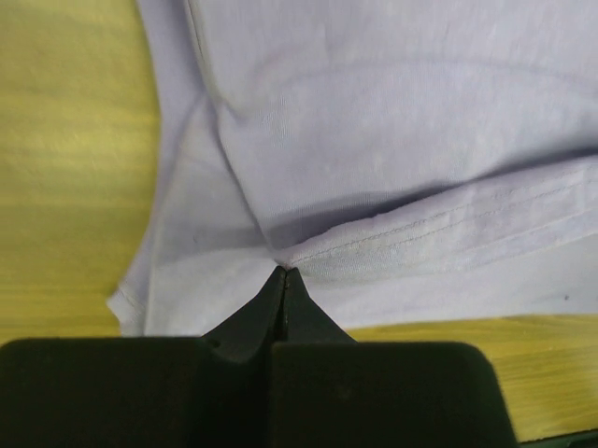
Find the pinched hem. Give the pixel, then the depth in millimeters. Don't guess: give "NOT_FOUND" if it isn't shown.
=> [392, 245], 169 mm
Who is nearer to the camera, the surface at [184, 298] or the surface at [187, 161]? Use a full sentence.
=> Between the surface at [184, 298] and the surface at [187, 161], the lens is nearest to the surface at [187, 161].
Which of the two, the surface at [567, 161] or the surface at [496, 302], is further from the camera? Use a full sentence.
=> Of the surface at [567, 161] and the surface at [496, 302], the camera is farther from the surface at [496, 302].
